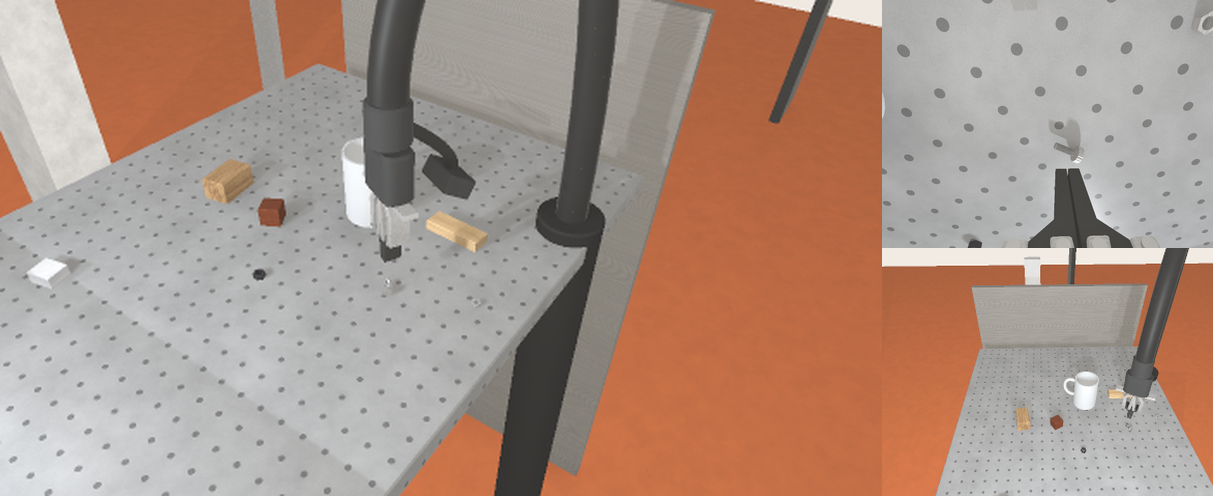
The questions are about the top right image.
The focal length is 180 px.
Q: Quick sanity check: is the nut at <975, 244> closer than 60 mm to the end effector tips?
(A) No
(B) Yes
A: A
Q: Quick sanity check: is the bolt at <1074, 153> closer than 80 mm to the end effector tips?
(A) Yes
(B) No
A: A
